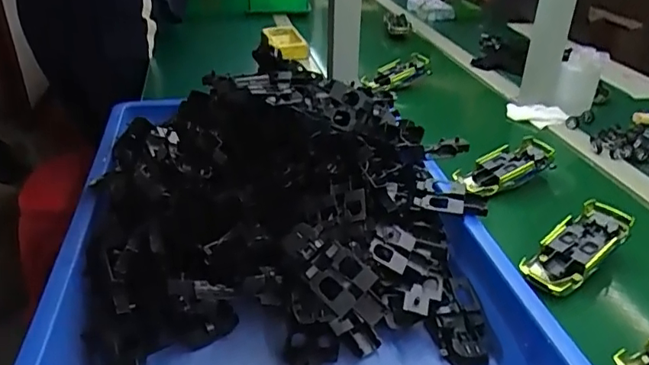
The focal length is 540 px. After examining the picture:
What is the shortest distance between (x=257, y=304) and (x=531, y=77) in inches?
26.35

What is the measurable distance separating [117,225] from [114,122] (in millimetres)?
285

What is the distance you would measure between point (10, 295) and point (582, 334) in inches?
52.14

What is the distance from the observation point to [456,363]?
1.435 feet

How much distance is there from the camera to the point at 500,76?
1.138 metres

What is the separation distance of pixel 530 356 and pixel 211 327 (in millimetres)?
257

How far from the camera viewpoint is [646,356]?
0.436 meters

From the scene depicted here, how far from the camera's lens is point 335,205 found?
48.6cm

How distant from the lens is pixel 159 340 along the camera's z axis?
1.417 ft

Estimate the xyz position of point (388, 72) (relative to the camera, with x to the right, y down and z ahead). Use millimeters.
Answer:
(122, -210, 1032)

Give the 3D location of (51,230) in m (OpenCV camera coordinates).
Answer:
(-0.603, 0.105, 1.186)

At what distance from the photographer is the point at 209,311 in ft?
1.486

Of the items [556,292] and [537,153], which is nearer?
[556,292]

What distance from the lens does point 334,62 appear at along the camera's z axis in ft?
2.571

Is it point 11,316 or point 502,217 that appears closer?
point 502,217

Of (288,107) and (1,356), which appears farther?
(1,356)

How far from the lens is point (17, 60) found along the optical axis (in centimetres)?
208.3

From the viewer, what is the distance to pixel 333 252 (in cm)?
43.9

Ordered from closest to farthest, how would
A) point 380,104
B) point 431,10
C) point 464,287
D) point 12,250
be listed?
1. point 464,287
2. point 380,104
3. point 12,250
4. point 431,10

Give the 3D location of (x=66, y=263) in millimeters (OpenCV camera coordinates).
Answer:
(-209, 65, 435)

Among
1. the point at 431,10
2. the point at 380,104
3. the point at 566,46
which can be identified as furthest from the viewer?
the point at 431,10

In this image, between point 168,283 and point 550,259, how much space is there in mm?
378

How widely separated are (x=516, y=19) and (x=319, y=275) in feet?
4.486
